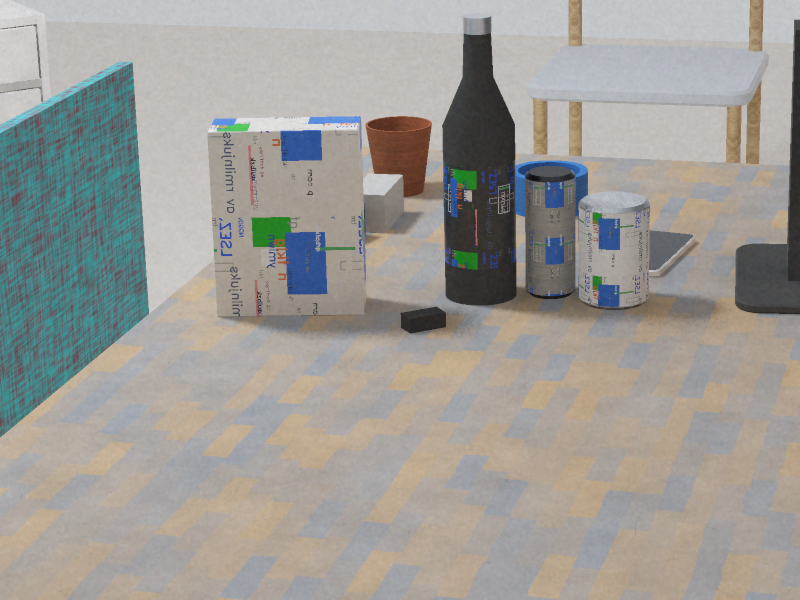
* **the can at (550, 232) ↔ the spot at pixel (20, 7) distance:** 2.22 m
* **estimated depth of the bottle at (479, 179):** 2.22 m
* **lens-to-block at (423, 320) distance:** 2.18 m
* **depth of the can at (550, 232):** 2.25 m
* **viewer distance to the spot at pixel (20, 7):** 4.21 m
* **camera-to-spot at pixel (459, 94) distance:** 2.22 m
